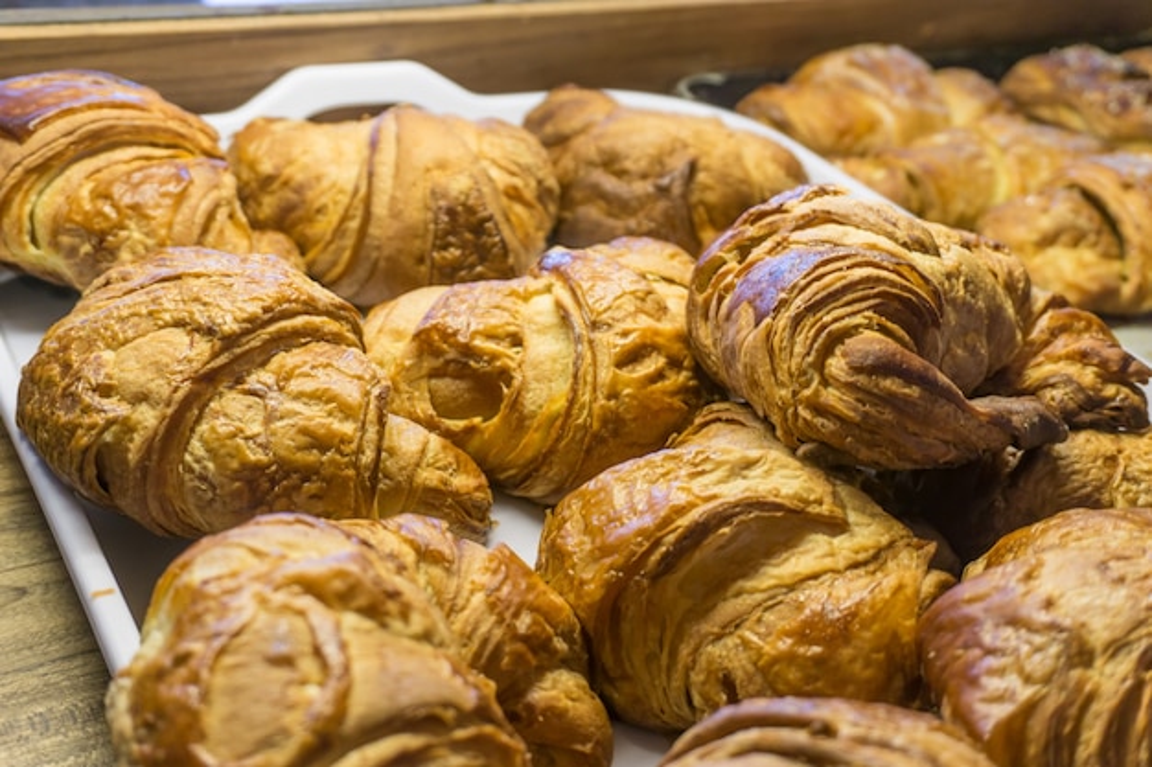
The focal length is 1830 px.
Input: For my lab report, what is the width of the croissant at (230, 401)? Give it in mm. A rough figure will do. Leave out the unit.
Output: 80
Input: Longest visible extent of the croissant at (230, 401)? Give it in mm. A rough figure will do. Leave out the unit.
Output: 130
